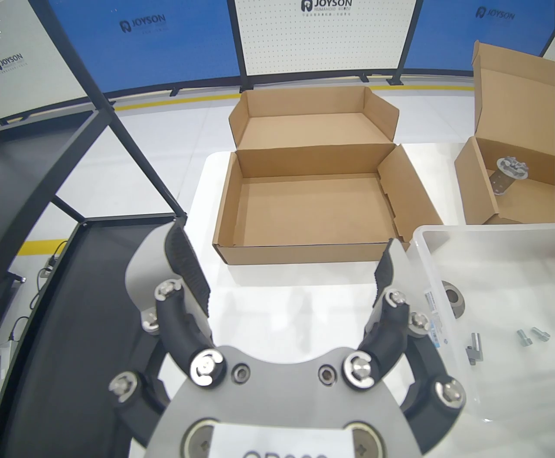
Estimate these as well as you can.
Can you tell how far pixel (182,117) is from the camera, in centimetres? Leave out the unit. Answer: 137.7
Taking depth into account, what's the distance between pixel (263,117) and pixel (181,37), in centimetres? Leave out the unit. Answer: 136.0
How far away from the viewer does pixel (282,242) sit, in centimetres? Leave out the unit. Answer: 34.8
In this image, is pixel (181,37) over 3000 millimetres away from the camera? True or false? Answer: False.
